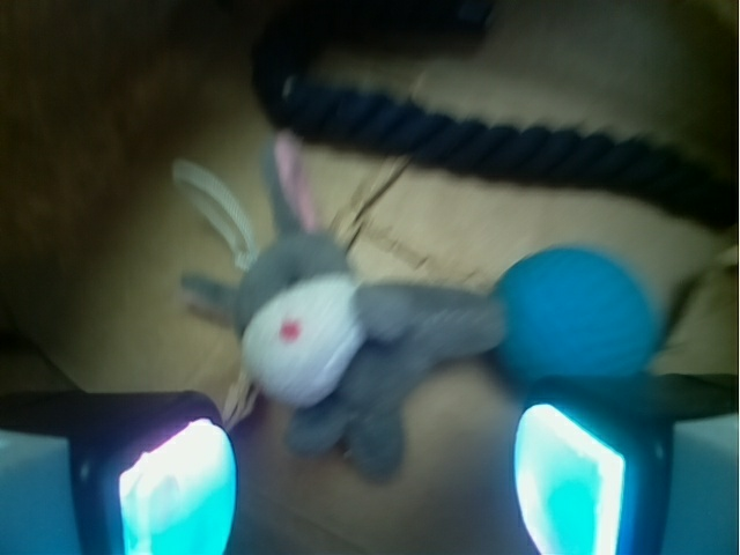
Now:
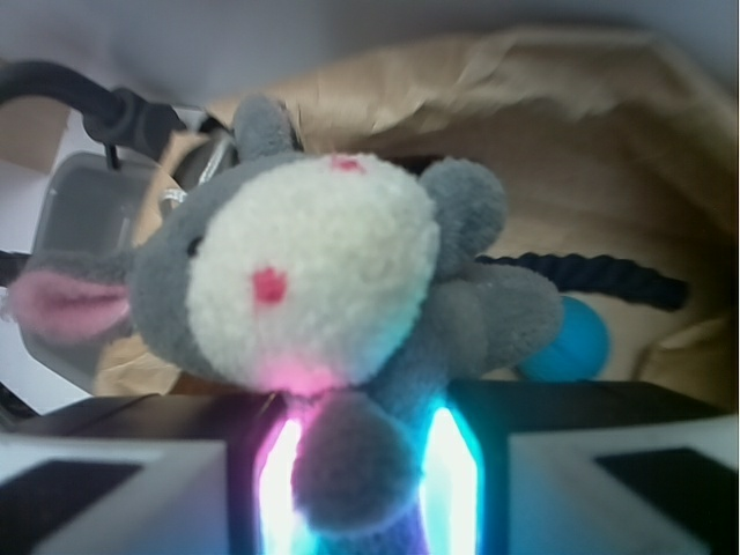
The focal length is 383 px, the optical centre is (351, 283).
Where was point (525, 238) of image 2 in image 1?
[534, 107]
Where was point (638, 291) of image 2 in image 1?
[686, 196]
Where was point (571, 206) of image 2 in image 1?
[600, 71]
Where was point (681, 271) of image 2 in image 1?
[734, 180]
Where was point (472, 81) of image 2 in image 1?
out of view
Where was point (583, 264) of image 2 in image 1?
[616, 145]
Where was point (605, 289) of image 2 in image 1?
[642, 187]
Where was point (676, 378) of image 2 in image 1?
[731, 328]
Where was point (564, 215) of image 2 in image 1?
[590, 84]
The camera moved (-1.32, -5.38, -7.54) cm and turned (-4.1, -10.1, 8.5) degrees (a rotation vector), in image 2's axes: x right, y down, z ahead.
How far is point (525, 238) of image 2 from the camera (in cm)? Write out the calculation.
In image 1: (534, 107)
Lens distortion: small
With the camera's turn undone = (534, 107) rotated by (4.1, 10.1, -8.5) degrees = (599, 17)
Shift in y = 17 − 238 = -221 px
Pixels from centre = 17 − 283 = -266 px
Depth = (focal length × move down − pixels from centre × move ahead) ÷ shift = (383 × (-5.38) − (-266) × (-7.54)) ÷ (-221) = (-2060.54 − 2005.64) ÷ (-221) = -4066.18 ÷ (-221) = 18.4 cm
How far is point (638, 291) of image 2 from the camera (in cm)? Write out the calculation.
In image 1: (686, 196)
Lens distortion: too large to triangulate
Estimated depth ≈ 16.2 cm
